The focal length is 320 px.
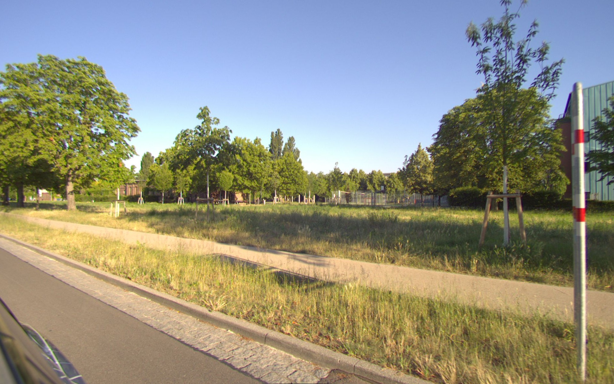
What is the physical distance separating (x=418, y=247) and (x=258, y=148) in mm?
47285

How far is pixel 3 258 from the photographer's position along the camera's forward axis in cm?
829

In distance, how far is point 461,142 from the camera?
2643cm

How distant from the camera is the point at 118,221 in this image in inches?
727

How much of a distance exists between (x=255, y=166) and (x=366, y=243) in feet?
133

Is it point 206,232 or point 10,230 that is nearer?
point 206,232

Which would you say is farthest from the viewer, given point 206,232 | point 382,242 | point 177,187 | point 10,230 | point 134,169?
point 177,187

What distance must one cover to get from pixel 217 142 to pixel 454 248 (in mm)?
10559

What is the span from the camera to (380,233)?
37.3ft

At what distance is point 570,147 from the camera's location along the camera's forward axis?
280 cm

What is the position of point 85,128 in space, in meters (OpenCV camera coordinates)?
(-17.30, -4.87, 25.50)

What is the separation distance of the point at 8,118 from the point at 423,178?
4307cm

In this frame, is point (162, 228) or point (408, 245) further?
point (162, 228)

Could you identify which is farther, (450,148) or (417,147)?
(417,147)

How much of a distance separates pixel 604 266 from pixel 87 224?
824 inches

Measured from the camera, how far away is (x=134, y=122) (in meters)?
27.3

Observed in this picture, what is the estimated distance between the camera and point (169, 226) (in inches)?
574

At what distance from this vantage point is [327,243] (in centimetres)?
916

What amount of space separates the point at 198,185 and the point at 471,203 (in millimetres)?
45841

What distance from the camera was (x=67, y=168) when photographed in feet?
90.1

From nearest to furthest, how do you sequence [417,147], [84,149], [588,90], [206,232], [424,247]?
[588,90] → [424,247] → [206,232] → [84,149] → [417,147]

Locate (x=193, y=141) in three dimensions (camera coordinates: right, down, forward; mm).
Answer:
(-4801, -2108, 14103)

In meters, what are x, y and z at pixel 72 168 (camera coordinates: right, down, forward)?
(-16.53, -1.60, 22.95)
